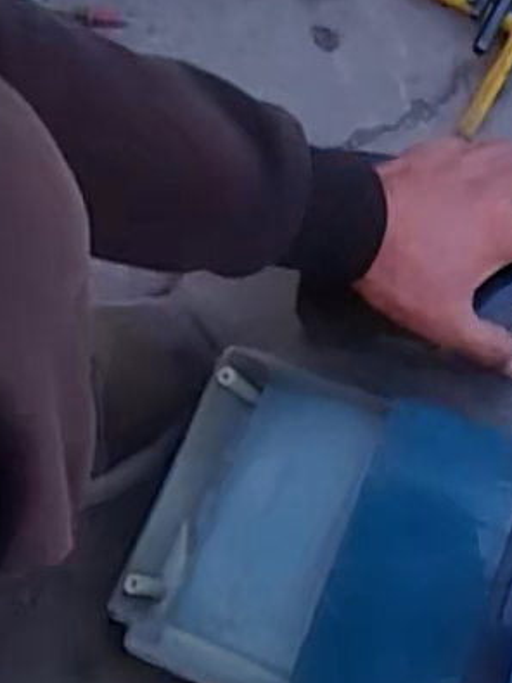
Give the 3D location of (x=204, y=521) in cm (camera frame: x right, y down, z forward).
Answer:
(-2.9, 10.5, 64.9)

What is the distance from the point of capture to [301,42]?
0.72 metres

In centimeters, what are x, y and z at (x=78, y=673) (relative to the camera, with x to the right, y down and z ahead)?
(-9.8, 18.7, 64.3)

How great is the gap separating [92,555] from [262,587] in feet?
0.32

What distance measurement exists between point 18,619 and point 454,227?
1.103 feet

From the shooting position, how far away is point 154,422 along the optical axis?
2.145 ft

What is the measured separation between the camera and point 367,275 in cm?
51.1

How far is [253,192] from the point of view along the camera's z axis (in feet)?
1.43

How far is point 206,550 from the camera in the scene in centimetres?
64.2

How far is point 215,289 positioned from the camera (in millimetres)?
672

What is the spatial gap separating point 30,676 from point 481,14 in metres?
0.49

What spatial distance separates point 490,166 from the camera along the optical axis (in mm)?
554

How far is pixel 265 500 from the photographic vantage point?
2.087ft

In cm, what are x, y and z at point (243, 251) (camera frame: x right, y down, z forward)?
(-0.5, -3.8, 44.3)

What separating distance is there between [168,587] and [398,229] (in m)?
0.25

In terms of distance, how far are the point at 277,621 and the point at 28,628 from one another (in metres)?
0.14

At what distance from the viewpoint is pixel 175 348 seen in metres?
0.65
